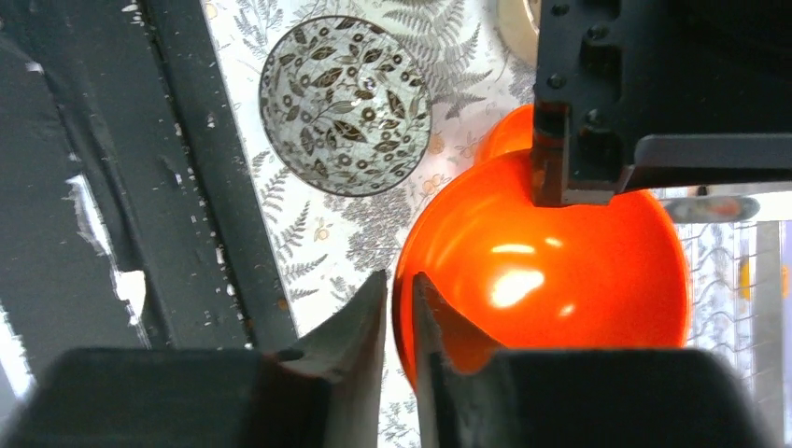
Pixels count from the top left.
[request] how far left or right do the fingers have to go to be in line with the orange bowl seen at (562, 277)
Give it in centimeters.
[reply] Best guess: 7.2 cm right.
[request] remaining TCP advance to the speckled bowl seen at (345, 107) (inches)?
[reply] 7.3 in from the fingertips.
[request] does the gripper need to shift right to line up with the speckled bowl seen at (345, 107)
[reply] no
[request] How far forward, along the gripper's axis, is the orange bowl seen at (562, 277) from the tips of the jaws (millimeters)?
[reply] Roughly 15 mm.
